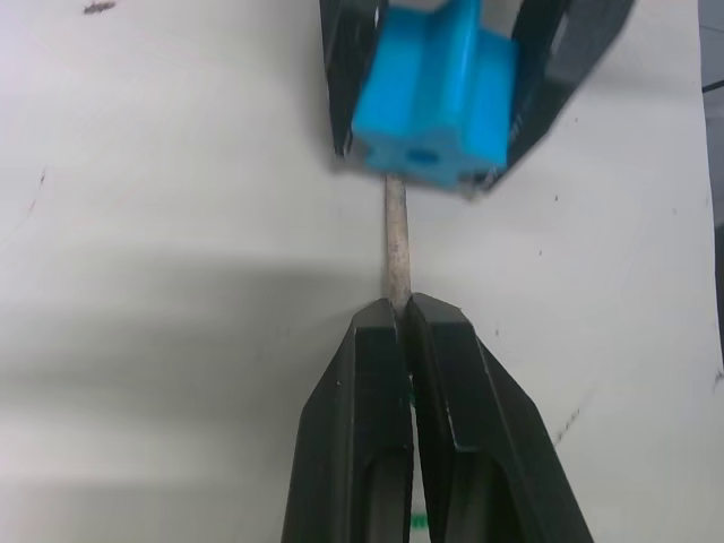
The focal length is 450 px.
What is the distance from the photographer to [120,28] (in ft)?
0.361

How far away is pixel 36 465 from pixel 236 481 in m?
0.041

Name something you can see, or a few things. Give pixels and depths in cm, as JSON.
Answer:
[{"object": "bright blue cube", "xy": [437, 96], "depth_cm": 8.1}]

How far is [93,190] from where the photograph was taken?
0.101 meters

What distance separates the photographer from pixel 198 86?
0.109 m

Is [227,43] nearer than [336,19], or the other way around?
[336,19]

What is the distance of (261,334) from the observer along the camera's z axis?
0.324 ft

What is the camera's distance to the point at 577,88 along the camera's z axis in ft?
0.279

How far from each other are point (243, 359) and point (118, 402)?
0.027 meters

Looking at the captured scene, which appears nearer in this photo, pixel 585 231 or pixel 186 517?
pixel 186 517

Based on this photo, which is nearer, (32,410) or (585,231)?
(32,410)

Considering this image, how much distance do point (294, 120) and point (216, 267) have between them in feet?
0.134

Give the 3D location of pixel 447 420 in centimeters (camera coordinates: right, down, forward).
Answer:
(1.2, 2.1, 6.1)

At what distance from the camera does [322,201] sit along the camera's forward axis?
0.348 ft

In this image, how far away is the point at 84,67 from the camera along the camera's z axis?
0.351 feet

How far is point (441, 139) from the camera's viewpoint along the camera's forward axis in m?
0.084

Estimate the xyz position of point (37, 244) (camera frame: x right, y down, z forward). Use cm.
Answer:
(-7.2, -0.6, 9.8)

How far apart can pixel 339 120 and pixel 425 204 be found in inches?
1.18
